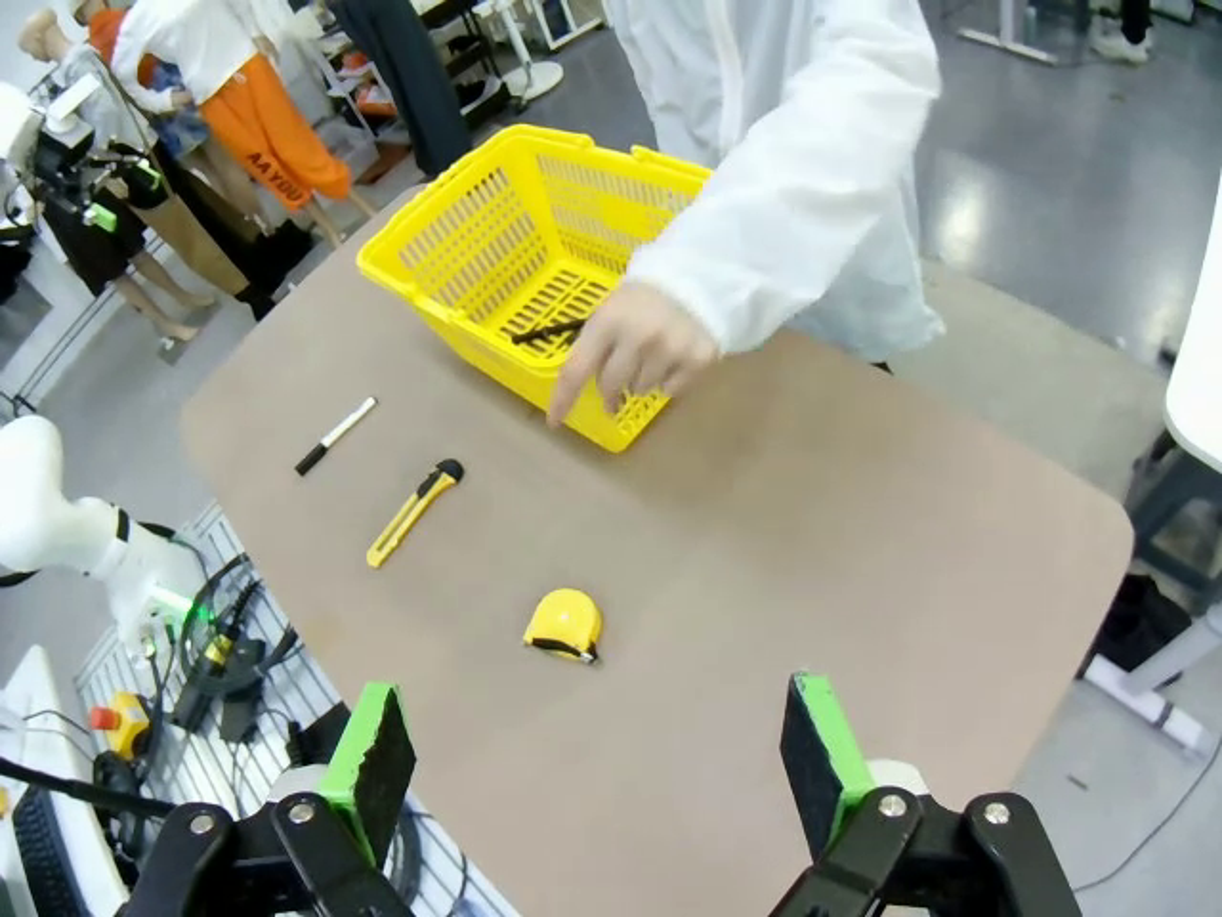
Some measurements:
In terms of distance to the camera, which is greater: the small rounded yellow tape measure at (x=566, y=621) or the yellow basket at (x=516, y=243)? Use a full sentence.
Of the small rounded yellow tape measure at (x=566, y=621) and the yellow basket at (x=516, y=243), the more distant from the viewpoint is the yellow basket.
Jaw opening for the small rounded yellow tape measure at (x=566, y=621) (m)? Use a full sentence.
A gripper closing on the small rounded yellow tape measure at (x=566, y=621) needs an opening of about 0.061 metres.
